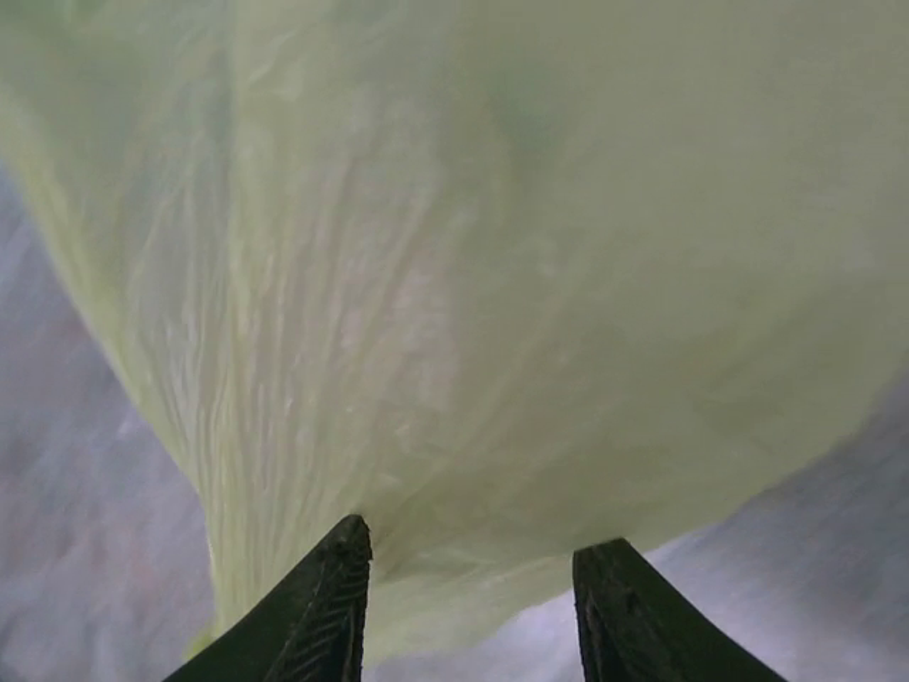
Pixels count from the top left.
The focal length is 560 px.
hand lateral shift for the pale yellow-green plastic bag at (516,280)	12 mm to the right
Hand cam up/down from the gripper's centerline for the pale yellow-green plastic bag at (516,280)	up
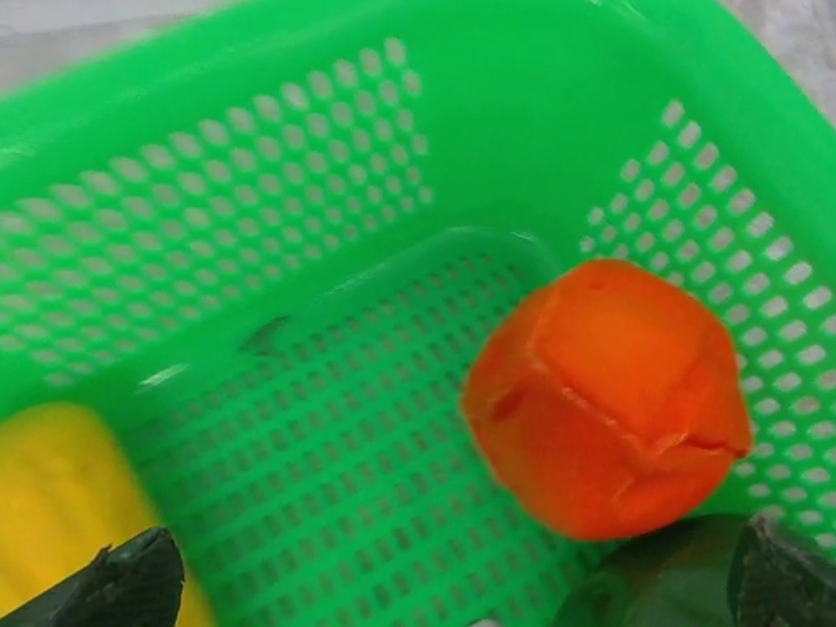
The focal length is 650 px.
hand lateral shift for the yellow fruit at (43,491)	101 mm to the left
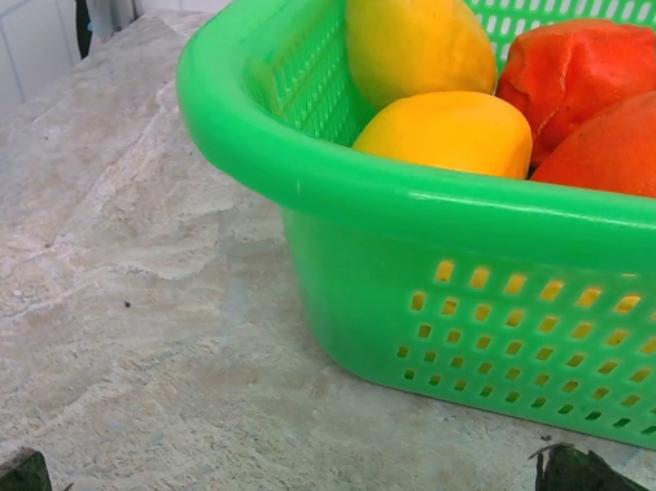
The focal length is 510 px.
hand lateral shift for the green basket at (533,301)	54 mm to the right
